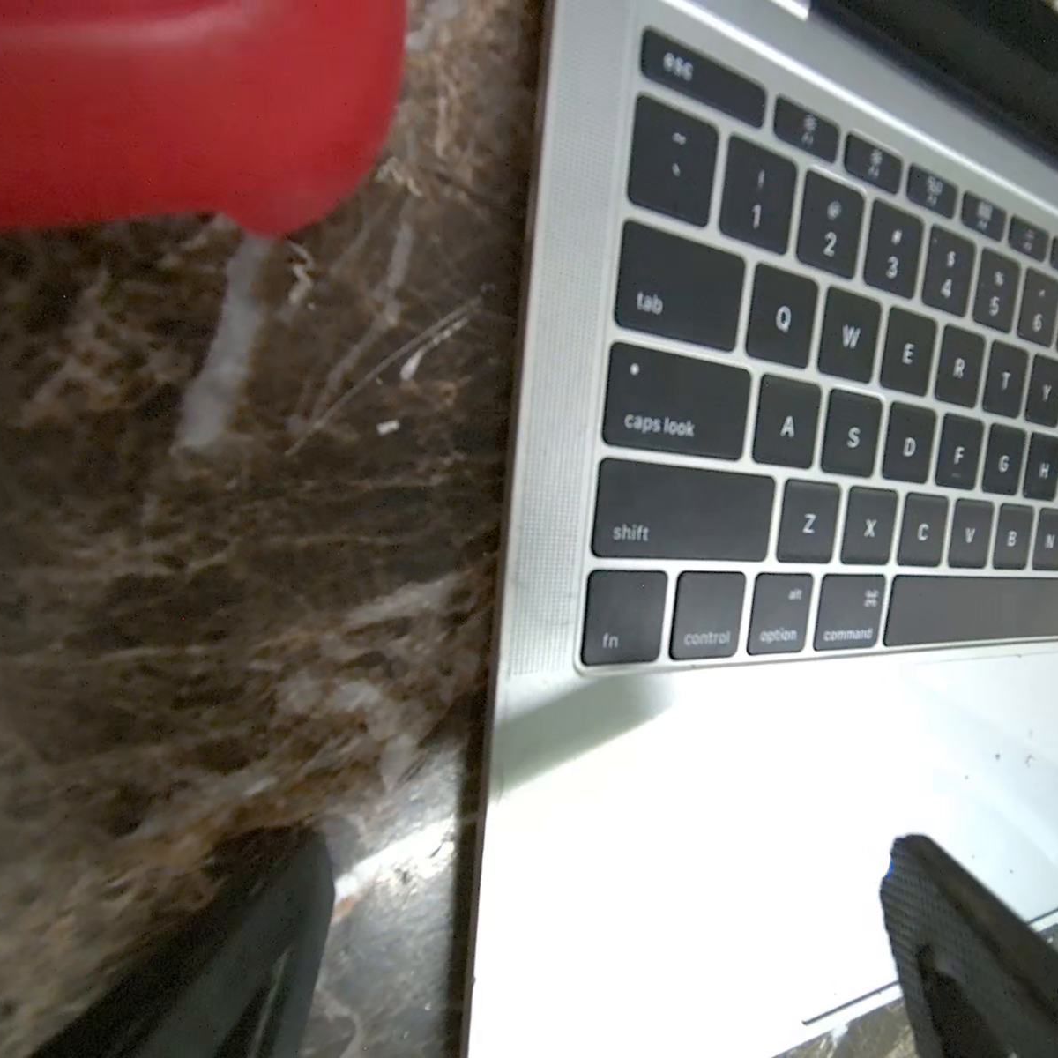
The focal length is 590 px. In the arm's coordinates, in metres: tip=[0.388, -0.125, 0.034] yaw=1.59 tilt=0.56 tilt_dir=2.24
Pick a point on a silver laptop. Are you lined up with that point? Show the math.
Silver laptop: pixel (899, 383)
Where the gripper would land: (557, 802)
Offset right in the picture: about 0.080 m
Offset up in the picture: about 0.074 m
Picture right, in the arm's axes = (cos(yaw), sin(yaw)) = (cos(1.59), sin(1.59)) = (-0.019, 1.000)
Picture up, in the arm's axes = (-sin(yaw), cos(yaw)) = (-1.000, -0.019)
Move = offset right * picture right + offset up * picture up = 0.080 * (-0.019, 1.000) + 0.074 * (-1.000, -0.019) = (-0.076, 0.079) m
Goal = tip + move = (0.388, -0.125) + (-0.076, 0.079) = (0.312, -0.046) m
Length of the move = sqrt((-0.076)^2 + 0.079^2) = 0.110 m
Lined up (within 0.02 m)? 0.110 >= 0.02, so no
